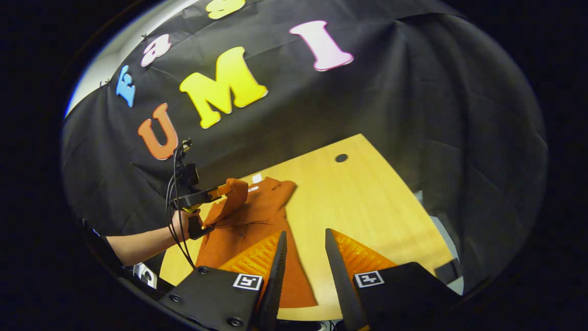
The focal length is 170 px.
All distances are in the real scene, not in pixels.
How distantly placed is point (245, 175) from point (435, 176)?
1.100m

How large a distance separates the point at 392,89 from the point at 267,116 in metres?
0.590

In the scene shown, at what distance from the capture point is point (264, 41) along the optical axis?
0.476 m

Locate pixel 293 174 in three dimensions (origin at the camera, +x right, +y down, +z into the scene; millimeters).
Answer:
(-1, 42, 694)

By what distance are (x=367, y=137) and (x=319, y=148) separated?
247 mm

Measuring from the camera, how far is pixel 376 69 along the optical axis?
0.529 meters

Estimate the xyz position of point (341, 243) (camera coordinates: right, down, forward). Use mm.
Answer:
(37, 72, 115)

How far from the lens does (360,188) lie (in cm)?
47.5

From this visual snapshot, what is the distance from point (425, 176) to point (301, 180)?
0.778m

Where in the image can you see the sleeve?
(236, 193)

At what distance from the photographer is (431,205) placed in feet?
2.511

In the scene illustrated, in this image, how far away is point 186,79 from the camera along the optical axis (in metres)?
0.541

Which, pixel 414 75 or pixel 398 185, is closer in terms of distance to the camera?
pixel 398 185

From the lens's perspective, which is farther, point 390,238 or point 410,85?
point 410,85

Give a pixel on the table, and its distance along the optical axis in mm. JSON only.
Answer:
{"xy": [374, 205], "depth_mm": 399}

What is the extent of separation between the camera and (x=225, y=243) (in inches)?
19.28

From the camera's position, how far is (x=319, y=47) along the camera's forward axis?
489 mm

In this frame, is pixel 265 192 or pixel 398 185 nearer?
pixel 398 185

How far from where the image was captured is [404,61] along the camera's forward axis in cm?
47.1

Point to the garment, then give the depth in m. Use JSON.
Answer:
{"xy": [254, 220], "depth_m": 0.530}
